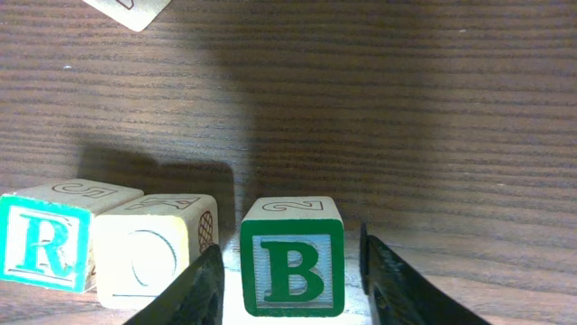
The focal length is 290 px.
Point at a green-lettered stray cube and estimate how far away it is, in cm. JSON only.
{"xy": [291, 226], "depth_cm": 8.4}
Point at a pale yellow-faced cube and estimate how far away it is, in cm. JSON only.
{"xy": [155, 234], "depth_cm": 8.7}
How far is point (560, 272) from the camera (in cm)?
11.0
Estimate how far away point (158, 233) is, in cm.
8.7
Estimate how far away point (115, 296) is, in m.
0.090
